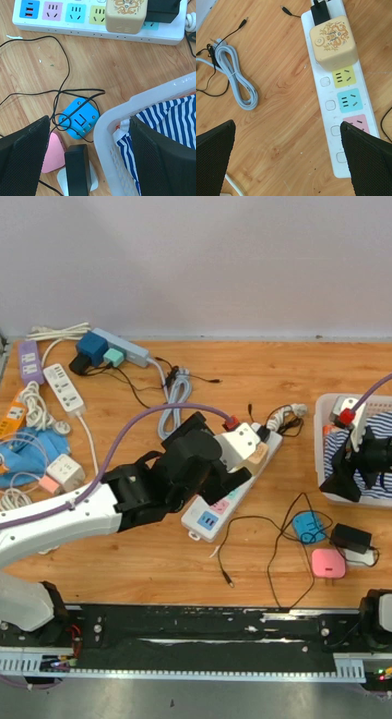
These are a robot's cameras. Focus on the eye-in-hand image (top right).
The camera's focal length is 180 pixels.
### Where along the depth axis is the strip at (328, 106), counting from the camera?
Roughly 292 mm.

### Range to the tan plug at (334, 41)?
Its depth is about 241 mm.

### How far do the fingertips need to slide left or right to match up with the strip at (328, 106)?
65 mm right, roughly.

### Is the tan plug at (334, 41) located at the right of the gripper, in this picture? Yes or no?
yes

